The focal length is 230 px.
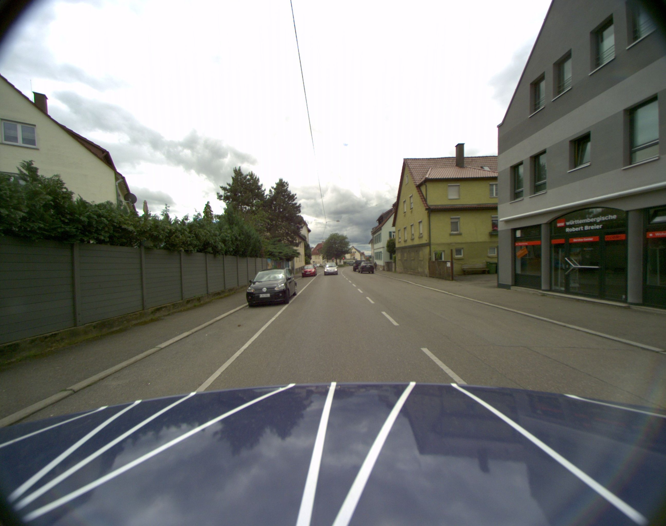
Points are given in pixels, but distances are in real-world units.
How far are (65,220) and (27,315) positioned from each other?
6.12 ft

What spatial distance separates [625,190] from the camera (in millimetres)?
6669

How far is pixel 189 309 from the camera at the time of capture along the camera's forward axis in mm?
8844

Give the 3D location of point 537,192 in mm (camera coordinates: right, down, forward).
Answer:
(8523, -3049, 9793)

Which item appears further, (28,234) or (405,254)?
(405,254)

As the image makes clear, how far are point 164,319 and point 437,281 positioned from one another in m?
16.6

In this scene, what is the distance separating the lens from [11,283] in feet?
13.2

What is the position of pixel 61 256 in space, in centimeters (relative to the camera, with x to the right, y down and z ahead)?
(-555, -19, 476)

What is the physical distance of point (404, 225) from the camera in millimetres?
26189

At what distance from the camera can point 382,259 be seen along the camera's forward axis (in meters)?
38.0

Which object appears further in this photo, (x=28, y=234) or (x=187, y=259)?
(x=187, y=259)

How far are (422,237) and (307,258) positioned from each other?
4168 centimetres

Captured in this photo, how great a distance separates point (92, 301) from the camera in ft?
17.6

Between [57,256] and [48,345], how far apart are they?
5.63 feet

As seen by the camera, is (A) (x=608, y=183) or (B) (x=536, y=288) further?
(B) (x=536, y=288)

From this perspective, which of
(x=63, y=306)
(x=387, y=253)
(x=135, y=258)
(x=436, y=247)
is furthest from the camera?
(x=387, y=253)

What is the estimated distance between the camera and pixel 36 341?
433 centimetres

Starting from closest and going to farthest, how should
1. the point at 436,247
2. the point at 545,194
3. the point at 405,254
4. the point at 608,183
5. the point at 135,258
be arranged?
the point at 135,258
the point at 608,183
the point at 545,194
the point at 436,247
the point at 405,254

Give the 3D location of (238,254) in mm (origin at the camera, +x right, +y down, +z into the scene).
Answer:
(-5584, -662, 13692)

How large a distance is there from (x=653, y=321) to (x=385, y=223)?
105 ft

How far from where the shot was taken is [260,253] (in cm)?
1758

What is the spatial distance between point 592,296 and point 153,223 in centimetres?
1585

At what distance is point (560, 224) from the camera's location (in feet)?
28.7
